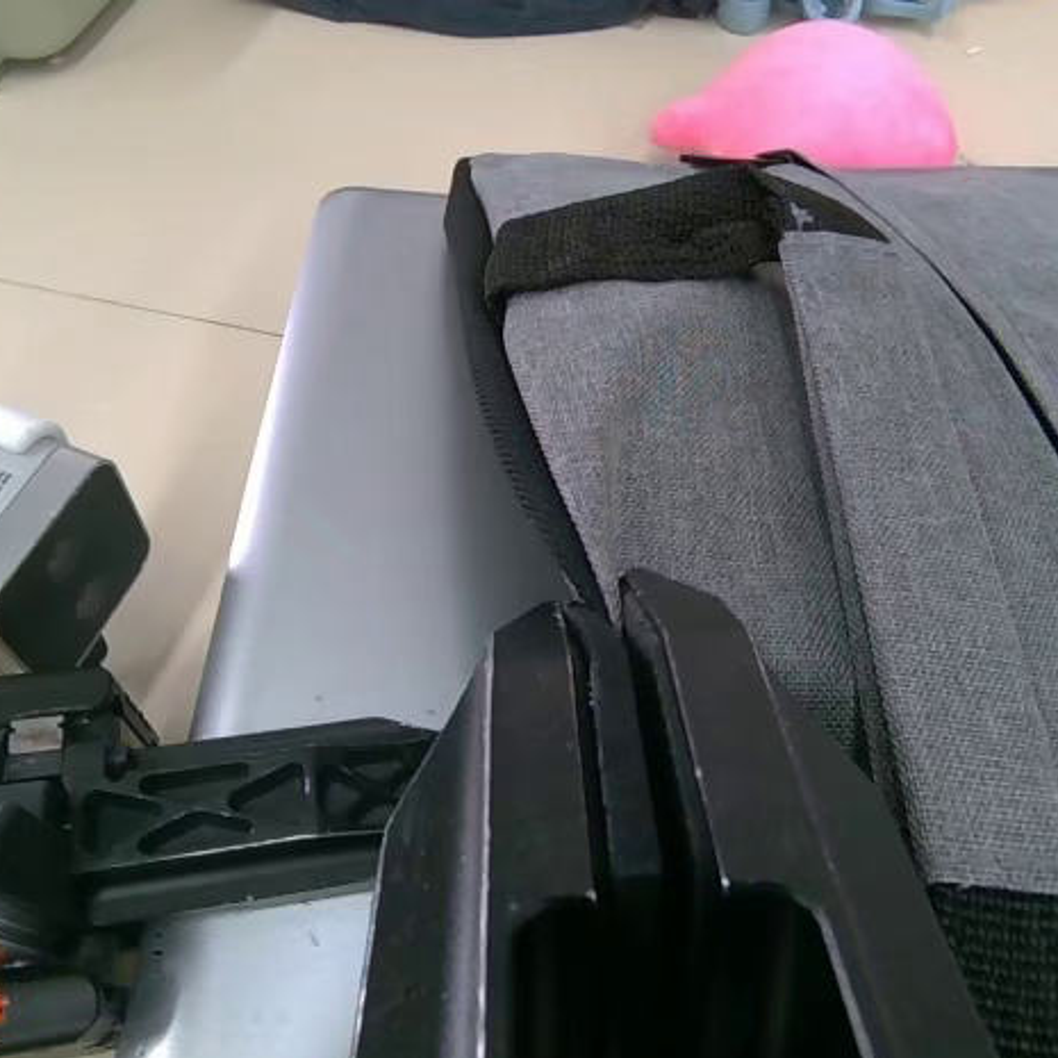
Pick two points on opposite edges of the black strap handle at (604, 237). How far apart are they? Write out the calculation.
Physical size ~ 4.7 cm
Edge pixels: (493, 251), (775, 216)
Apparent size = sqrt((775 - 493)**2 + (251 - 216)**2) = 284 px
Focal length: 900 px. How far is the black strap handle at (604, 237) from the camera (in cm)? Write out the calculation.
Distance from the camera = focal length * physical size / apparent size = 900 * 4.7 / 284 = 14.9 cm
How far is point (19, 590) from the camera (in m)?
0.143
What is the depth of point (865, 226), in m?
0.141
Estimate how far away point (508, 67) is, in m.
0.398
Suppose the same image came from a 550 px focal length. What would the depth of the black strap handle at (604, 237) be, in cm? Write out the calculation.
Distance from the camera = focal length * physical size / apparent size = 550 * 4.7 / 284 = 9.1 cm
